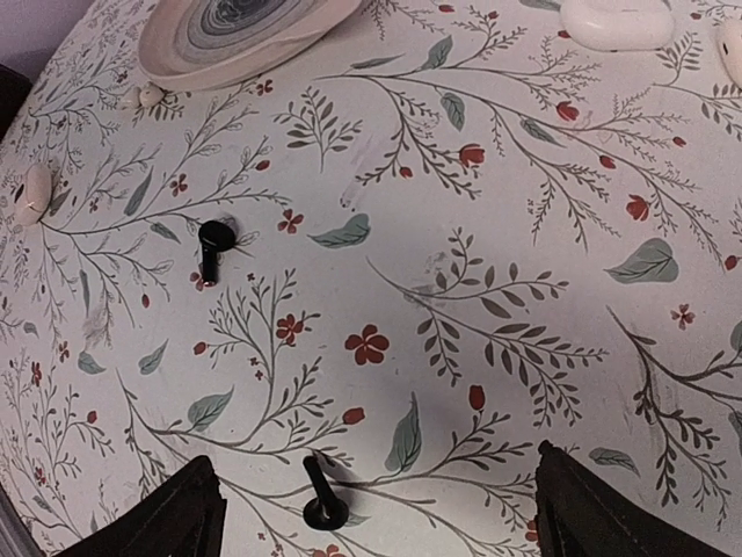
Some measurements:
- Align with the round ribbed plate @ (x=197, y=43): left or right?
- Left for the round ribbed plate.
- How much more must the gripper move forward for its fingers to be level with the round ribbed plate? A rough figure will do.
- 21 cm or so.
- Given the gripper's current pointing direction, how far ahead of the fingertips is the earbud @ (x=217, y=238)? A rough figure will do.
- Something like 11 cm.
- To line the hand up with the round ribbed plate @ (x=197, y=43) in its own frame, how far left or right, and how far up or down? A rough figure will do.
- It's 12 cm left and 14 cm up in the gripper's frame.
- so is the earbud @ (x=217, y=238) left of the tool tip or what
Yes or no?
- yes
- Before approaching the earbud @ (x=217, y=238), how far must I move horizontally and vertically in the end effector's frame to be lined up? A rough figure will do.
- In the gripper frame, pointing the fingers straight at the earbud @ (x=217, y=238) calls for a shift of 7 cm left and 3 cm up.
